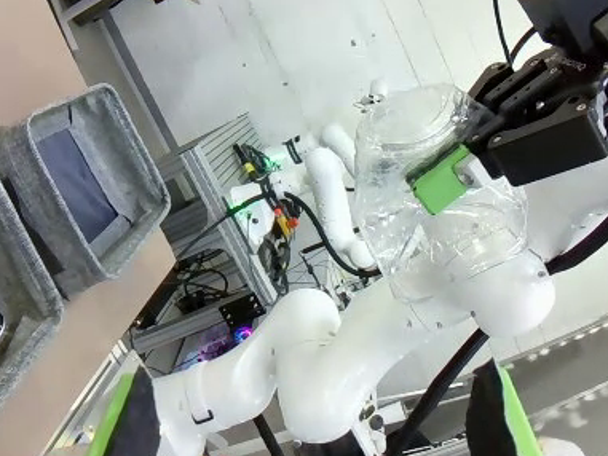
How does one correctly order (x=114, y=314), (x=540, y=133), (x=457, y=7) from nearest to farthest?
(x=540, y=133) → (x=114, y=314) → (x=457, y=7)

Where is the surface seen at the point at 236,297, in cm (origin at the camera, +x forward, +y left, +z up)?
(207.8, 24.2, -25.2)

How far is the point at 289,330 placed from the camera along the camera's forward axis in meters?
0.84

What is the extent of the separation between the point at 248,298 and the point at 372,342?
1420mm

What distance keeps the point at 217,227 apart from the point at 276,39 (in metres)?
1.86

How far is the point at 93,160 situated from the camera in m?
0.86

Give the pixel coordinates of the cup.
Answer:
(409, 235)

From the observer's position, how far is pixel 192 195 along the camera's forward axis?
2.20m

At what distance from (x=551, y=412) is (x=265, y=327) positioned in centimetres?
318.6

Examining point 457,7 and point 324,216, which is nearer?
point 324,216

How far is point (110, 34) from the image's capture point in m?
3.40

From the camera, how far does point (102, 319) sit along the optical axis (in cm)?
74.4

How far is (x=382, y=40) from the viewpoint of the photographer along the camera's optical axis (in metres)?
3.35

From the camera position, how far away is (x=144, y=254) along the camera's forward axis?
0.93 meters

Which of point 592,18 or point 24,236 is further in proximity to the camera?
point 24,236

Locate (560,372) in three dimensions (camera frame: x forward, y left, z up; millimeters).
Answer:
(3666, -1790, -996)

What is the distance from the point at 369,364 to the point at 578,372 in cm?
345.5

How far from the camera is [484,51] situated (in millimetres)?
3344
